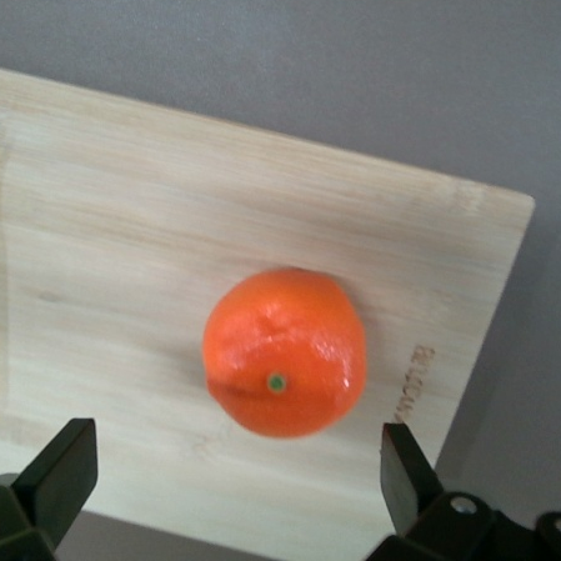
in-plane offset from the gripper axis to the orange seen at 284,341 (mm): right by 16 / up by 29
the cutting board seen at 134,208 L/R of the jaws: left
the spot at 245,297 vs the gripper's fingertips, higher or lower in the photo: higher
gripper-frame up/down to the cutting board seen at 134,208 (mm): up by 84
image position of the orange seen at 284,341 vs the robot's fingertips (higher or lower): higher
